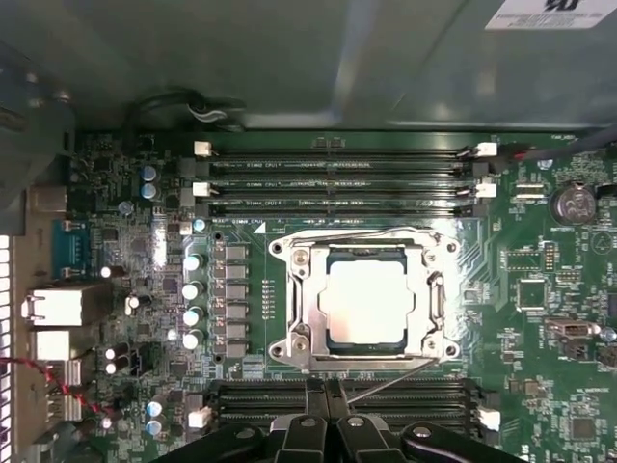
Find the depth of the spot at (x=285, y=344). Roughly is fine. 204 mm from the camera.
What is the direct line distance between the spot at (x=149, y=74) and the spot at (x=243, y=53)? Roughly is fine. About 41 mm apart.
What's the z-distance of the spot at (x=391, y=278) from the camera? Roughly is fine. Roughly 198 mm from the viewpoint.
Tell me by how much the spot at (x=589, y=421) is farther from the camera than the spot at (x=324, y=36). Roughly is fine. About 91 mm.
Report the depth value at the spot at (x=149, y=74). Roughly is fine. Approximately 144 mm.
